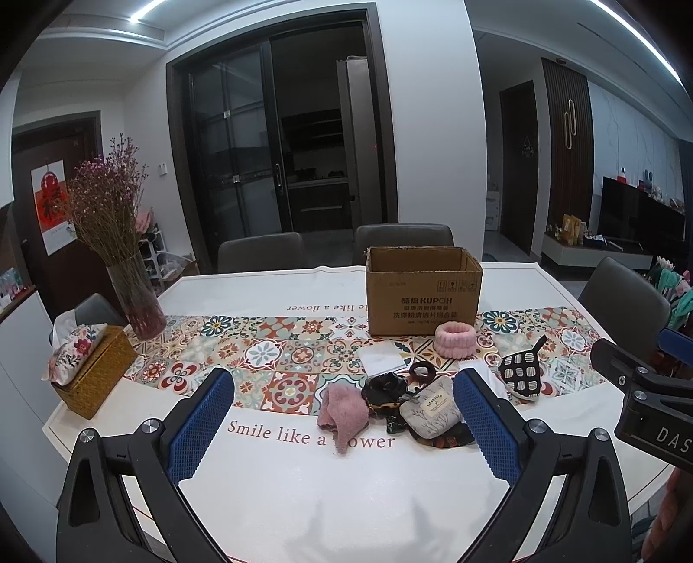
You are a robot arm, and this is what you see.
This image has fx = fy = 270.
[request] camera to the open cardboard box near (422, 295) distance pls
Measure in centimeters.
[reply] 49.2cm.
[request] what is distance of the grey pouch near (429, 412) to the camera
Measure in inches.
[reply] 13.5in.
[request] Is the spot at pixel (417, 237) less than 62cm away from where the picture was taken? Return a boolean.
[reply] False
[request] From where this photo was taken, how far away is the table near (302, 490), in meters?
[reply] 0.285m.
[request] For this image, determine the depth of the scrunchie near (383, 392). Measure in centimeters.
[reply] 38.9cm.
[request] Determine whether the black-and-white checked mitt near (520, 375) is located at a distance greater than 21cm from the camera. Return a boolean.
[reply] True
